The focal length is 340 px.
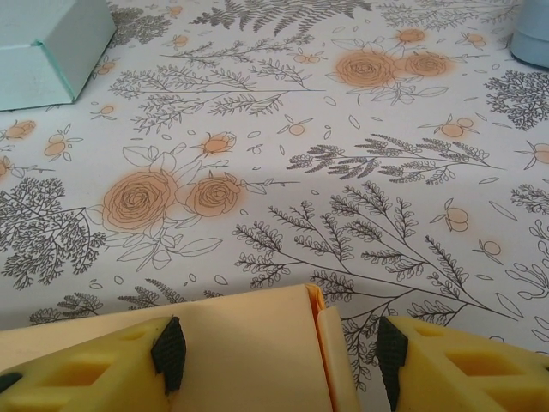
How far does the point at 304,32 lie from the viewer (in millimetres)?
269

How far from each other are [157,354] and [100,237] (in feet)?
0.365

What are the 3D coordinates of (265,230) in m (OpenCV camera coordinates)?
(-0.006, 0.012, 0.162)

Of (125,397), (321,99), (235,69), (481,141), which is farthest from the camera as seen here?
(235,69)

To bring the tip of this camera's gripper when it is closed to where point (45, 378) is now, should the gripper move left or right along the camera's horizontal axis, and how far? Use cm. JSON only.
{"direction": "left", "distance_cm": 4.5}

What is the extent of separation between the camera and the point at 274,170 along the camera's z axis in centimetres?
18.4

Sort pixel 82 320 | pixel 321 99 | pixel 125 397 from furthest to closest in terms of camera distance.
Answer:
pixel 321 99 → pixel 82 320 → pixel 125 397

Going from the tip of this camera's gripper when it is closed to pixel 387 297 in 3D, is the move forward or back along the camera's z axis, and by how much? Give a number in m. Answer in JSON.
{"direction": "forward", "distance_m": 0.045}

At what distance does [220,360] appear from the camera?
0.089 m

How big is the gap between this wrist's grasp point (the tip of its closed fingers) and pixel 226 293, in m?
0.057

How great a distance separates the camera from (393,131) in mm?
195

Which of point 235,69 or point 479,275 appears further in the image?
point 235,69

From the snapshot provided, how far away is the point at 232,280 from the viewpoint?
5.84 inches

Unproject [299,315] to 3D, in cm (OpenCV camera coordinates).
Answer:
(0.6, 2.9, 8.8)

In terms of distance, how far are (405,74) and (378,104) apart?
0.038 metres

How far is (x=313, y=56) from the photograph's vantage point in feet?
0.811

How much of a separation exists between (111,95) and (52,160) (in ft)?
0.212

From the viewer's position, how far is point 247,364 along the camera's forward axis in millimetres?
86

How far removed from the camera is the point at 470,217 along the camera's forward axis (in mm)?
158

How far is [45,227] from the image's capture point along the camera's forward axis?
0.569 ft

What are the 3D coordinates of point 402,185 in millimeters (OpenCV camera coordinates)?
(64, -10, 171)

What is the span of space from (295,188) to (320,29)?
16.5 cm

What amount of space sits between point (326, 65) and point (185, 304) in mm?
200

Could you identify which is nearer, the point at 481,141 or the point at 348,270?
the point at 348,270

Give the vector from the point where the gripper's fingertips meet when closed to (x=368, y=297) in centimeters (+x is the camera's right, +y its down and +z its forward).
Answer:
(3.7, 0.3, 4.6)

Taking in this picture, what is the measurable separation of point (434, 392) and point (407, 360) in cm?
1.2

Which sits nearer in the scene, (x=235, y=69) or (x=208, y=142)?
(x=208, y=142)
